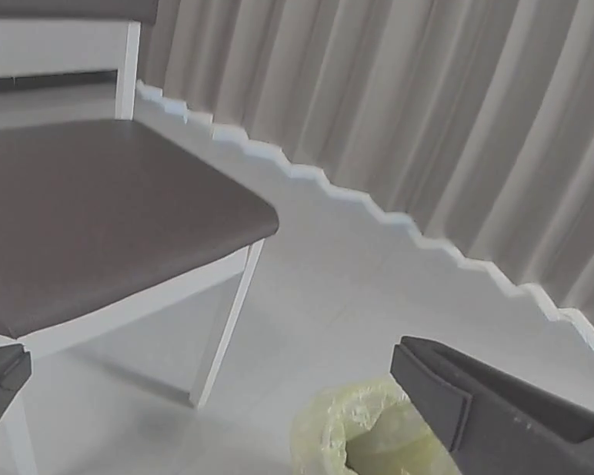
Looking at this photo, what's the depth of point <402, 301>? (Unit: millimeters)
1266
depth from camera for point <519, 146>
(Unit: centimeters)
130.8
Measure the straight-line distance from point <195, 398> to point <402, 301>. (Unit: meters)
0.737
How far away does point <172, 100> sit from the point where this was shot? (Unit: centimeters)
205.5
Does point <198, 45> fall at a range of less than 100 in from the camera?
Yes.
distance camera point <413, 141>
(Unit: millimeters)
1503
